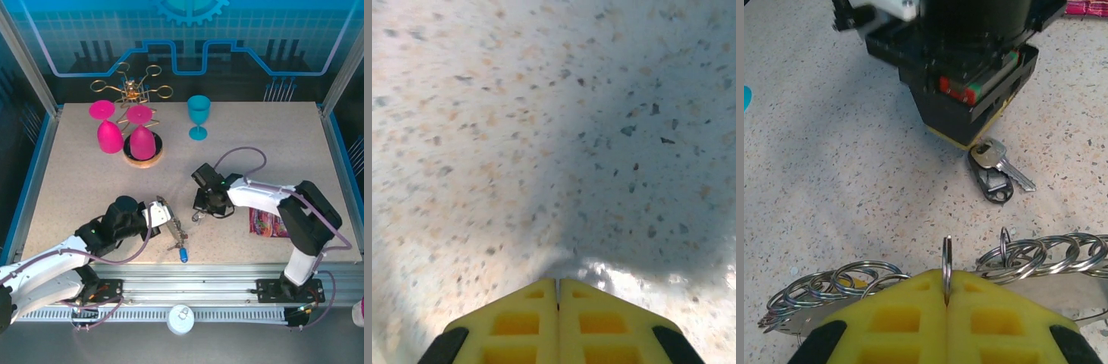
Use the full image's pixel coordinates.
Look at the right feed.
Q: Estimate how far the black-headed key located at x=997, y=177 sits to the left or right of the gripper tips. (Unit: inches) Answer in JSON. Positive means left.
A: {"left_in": -1.4}
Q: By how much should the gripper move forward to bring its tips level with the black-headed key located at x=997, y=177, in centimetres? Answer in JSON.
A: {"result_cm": 14.0}
